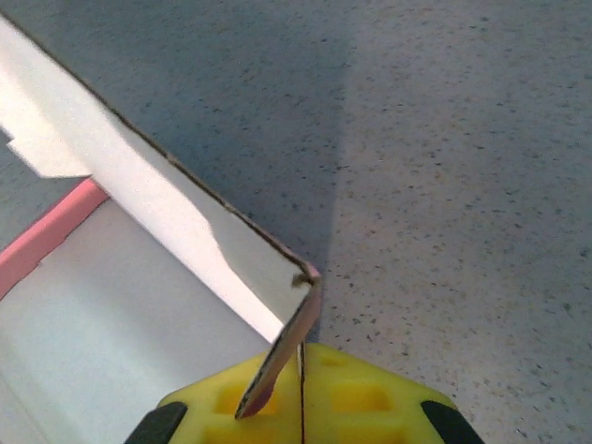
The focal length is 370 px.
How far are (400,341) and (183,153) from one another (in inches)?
7.87

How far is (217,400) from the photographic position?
2.58 inches

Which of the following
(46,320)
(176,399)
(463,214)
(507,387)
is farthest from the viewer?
(46,320)

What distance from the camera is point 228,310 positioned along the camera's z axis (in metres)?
0.230

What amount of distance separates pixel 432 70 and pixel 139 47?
0.803 ft

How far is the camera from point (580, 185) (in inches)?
8.09

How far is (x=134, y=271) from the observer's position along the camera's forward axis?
0.248 m

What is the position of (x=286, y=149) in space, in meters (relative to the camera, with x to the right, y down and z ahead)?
(-0.007, -0.050, 0.256)

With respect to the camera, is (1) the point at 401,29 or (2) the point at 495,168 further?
(1) the point at 401,29

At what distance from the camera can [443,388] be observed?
0.635ft

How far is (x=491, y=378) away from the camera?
190 millimetres

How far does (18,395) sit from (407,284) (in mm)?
257

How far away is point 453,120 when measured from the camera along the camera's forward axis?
23.4 centimetres

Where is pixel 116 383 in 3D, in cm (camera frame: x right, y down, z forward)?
(-11.3, 10.1, 22.7)

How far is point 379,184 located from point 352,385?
7.01 inches

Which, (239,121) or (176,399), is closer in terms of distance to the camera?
(176,399)

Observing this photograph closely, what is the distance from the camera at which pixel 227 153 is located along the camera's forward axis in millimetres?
267

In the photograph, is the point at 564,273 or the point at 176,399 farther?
the point at 564,273

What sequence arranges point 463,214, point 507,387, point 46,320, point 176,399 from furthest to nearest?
point 46,320 > point 463,214 > point 507,387 > point 176,399

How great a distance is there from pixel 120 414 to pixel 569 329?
25.9 centimetres

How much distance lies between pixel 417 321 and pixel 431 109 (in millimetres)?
136

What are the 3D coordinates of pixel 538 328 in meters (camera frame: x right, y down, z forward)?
(0.128, 0.056, 0.191)

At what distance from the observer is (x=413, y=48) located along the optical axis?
255 mm
